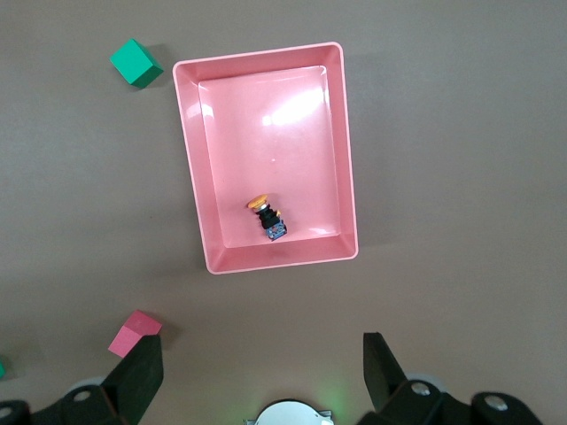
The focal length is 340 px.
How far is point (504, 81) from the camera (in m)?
0.575
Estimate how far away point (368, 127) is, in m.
0.593
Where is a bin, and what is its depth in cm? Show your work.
Position in the image: (257, 56)
Edges: (256, 53), (283, 266)
Size in pixels = sqrt((283 - 256)**2 + (266 - 53)**2) = 215 px
True size ~ 32.5 cm
Depth = focal length * true size / size in pixels = 340 * 32.5 / 215 = 51.4 cm
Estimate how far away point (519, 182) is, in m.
0.613
